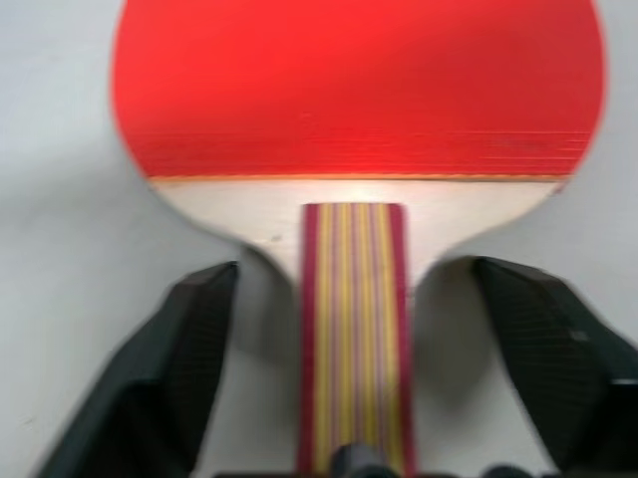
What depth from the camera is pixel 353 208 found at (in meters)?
0.10

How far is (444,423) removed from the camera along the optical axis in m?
0.09

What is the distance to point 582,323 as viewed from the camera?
69 millimetres

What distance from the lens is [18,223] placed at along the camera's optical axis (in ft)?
0.39

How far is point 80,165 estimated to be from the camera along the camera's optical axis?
12.3 cm

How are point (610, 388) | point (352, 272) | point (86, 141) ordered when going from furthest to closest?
1. point (86, 141)
2. point (352, 272)
3. point (610, 388)

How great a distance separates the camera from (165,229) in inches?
4.60

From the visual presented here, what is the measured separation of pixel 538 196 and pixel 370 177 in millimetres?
44

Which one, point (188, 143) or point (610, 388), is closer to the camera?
point (610, 388)

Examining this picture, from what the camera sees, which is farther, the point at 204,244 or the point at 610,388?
the point at 204,244

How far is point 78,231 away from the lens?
0.12 m

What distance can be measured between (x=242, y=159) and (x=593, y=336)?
0.09 meters

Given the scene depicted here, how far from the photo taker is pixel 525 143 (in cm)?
10.2

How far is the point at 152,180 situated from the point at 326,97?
0.05 metres

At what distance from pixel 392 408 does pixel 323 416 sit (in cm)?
1.4

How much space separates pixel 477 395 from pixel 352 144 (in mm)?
70

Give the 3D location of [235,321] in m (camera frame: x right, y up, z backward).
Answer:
(-0.021, -0.022, -0.107)

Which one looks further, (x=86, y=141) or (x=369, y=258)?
(x=86, y=141)

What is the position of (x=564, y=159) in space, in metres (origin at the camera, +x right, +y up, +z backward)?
(0.067, 0.021, -0.104)

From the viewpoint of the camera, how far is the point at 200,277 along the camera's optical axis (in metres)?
0.09

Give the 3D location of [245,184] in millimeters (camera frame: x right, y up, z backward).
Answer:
(-18, 14, -102)

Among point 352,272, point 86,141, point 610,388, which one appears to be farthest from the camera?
point 86,141

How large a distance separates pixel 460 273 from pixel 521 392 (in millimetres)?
38
